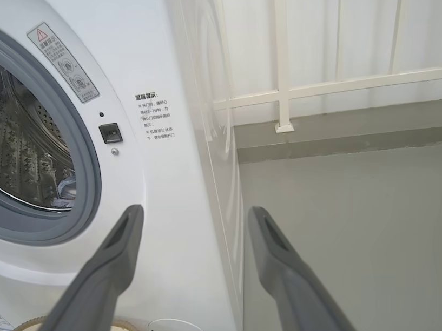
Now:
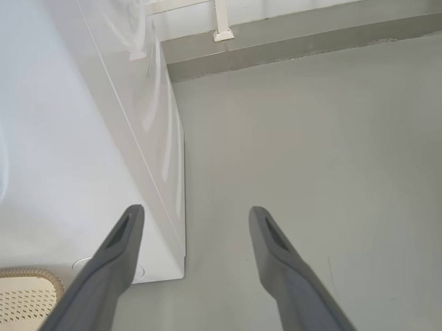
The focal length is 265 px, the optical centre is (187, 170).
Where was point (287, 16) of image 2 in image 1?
[344, 113]
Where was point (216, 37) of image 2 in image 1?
[278, 129]
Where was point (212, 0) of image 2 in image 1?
[277, 101]
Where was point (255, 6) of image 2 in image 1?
[314, 104]
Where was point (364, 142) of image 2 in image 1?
[422, 243]
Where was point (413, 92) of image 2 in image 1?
out of view
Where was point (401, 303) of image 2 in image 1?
out of view
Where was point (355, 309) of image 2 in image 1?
out of view
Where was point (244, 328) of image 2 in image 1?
out of view
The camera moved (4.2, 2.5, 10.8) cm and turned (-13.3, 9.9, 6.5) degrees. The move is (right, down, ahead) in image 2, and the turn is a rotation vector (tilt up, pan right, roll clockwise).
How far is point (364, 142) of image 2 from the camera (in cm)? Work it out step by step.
Same point in image 1: (422, 243)
Lens distortion: too large to triangulate
Estimated depth ≈ 56.3 cm
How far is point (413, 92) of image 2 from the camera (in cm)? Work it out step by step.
Same point in image 1: out of view, so can't triangulate
Estimated depth ≈ 64.5 cm
